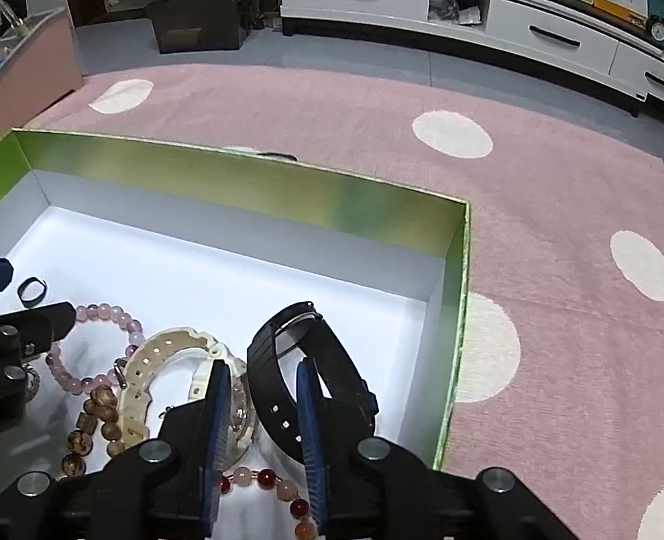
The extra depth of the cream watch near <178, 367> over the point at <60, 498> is 130 mm.
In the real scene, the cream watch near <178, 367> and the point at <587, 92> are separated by 1955 mm, point to point.
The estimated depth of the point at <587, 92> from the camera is 1459 mm.
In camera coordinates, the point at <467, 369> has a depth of 198 mm.
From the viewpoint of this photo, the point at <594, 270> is 247 mm away.
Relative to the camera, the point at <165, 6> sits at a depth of 1310 mm.
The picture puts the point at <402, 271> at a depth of 205 mm.
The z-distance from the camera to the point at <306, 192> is 183 mm.
